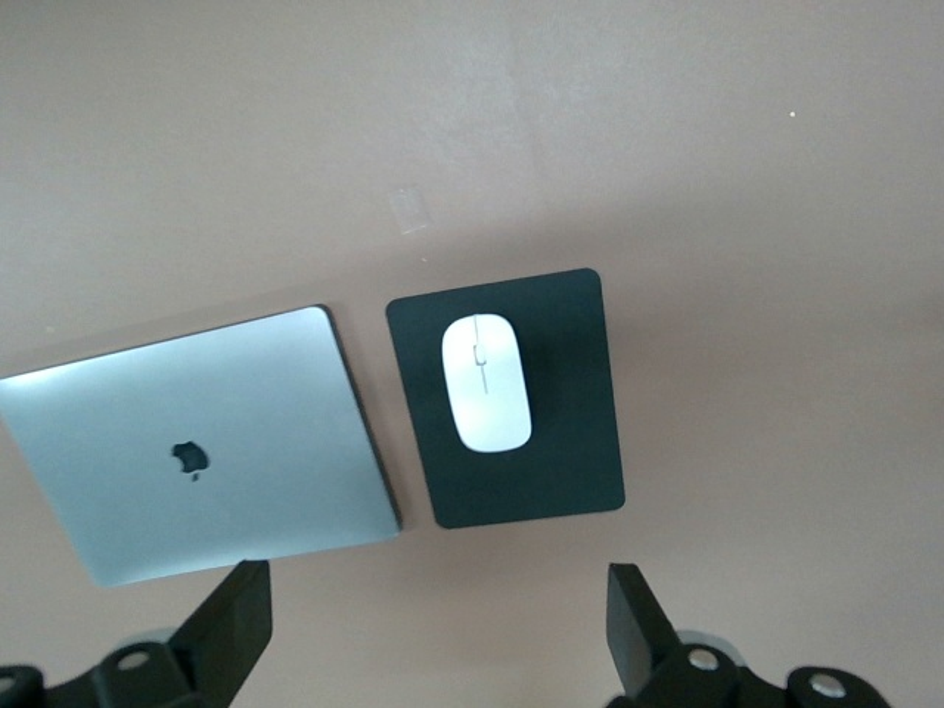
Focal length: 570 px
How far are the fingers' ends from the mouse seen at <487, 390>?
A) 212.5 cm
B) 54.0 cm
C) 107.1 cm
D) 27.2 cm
D
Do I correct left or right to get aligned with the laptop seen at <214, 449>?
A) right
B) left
B
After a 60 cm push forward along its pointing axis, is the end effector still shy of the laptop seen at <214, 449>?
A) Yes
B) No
B
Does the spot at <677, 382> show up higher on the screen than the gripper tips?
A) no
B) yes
B
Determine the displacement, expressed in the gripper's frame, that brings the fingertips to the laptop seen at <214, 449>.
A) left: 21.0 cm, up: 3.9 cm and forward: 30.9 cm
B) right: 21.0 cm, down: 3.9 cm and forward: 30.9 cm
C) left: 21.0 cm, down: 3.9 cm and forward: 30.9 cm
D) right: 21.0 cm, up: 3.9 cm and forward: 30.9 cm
C
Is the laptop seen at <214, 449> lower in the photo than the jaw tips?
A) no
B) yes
A
